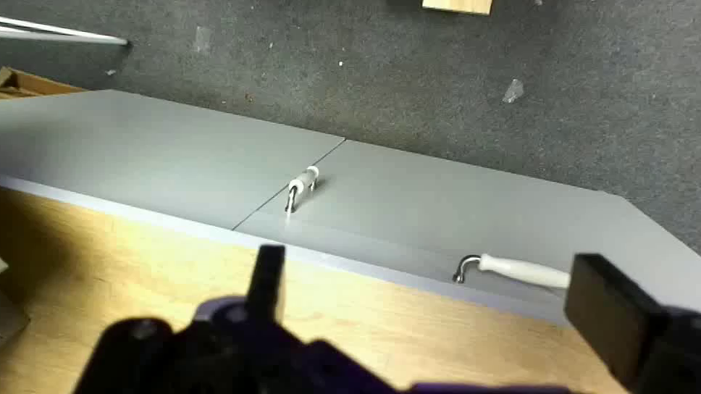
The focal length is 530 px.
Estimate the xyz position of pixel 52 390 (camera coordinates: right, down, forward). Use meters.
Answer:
(-0.290, 0.189, 0.493)

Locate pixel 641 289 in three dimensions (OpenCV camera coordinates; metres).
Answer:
(0.073, 0.023, 0.138)

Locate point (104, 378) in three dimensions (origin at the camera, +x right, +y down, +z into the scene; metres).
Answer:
(-0.044, 0.032, 0.090)

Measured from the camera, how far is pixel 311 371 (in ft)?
0.292

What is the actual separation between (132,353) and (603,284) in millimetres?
118

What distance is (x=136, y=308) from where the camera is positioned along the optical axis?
46.1cm

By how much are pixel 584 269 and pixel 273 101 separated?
1.253 metres

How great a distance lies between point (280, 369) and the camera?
0.294 ft

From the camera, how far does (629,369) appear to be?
132 millimetres

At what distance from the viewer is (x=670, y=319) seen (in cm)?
12.7

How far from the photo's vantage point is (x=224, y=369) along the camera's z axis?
10.9 centimetres

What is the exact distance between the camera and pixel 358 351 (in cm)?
44.5

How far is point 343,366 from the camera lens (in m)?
0.092

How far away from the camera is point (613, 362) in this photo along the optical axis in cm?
13.8

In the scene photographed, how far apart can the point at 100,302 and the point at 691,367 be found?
471 millimetres
